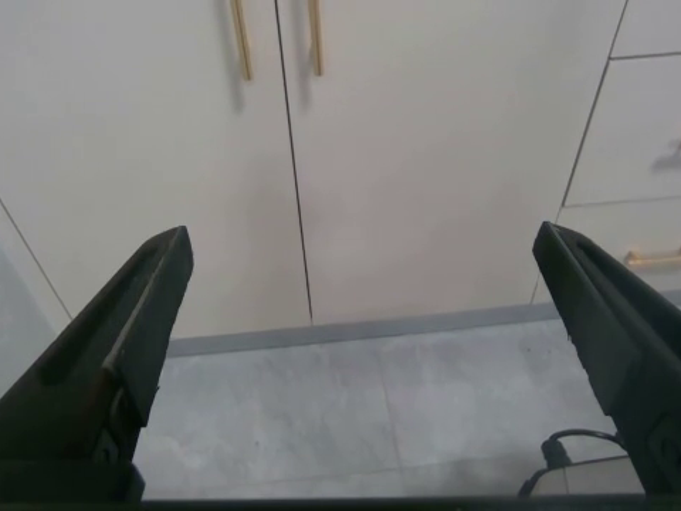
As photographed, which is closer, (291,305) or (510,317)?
(291,305)

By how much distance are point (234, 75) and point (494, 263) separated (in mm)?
528

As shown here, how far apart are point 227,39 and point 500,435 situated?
0.76m

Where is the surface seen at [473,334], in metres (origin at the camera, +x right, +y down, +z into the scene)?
(0.279, 0.166, 0.968)

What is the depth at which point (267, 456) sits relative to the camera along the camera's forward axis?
0.80 meters

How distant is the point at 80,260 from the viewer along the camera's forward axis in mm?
689

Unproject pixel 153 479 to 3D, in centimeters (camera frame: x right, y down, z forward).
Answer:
(-31.7, 38.0, 76.2)

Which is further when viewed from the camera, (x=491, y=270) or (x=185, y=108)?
(x=491, y=270)

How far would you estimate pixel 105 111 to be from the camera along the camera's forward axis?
55.0 centimetres

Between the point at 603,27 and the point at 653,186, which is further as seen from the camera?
the point at 653,186

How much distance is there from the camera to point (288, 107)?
0.58 m

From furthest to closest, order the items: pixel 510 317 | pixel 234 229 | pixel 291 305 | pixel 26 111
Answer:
pixel 510 317, pixel 291 305, pixel 234 229, pixel 26 111

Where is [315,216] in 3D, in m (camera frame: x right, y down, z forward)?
(-0.038, -0.059, 0.697)

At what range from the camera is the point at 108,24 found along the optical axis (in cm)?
49.0

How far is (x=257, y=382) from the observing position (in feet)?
2.97

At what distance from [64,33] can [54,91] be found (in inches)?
2.78

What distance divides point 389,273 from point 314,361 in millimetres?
270

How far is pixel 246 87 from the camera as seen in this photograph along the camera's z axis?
555 mm

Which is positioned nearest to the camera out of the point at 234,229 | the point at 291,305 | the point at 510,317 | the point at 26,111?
the point at 26,111

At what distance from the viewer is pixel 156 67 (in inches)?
20.69

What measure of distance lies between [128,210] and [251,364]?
425mm

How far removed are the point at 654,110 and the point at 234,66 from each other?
0.57 metres

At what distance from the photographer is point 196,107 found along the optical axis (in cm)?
56.2
